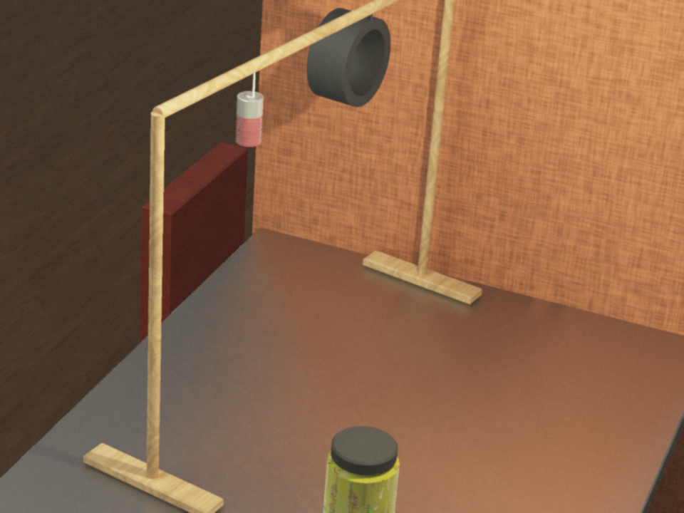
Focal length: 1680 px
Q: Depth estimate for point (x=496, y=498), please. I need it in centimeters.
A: 177
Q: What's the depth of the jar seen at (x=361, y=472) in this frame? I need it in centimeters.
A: 155
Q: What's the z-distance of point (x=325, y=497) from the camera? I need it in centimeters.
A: 159
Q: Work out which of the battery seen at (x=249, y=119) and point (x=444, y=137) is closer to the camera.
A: battery seen at (x=249, y=119)
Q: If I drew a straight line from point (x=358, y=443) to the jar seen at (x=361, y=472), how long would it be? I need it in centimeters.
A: 3
